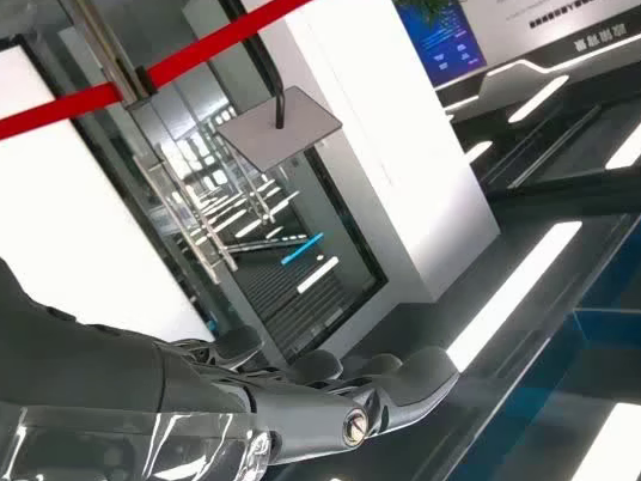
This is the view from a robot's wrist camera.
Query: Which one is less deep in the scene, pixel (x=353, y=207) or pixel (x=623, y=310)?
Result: pixel (x=623, y=310)
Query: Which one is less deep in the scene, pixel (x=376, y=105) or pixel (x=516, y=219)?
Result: pixel (x=376, y=105)
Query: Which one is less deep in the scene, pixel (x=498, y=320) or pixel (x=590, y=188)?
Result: pixel (x=498, y=320)
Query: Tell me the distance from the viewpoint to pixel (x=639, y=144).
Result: approximately 346 centimetres
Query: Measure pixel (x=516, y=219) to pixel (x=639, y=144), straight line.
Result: approximately 95 centimetres
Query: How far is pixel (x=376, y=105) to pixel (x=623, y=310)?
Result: approximately 178 centimetres
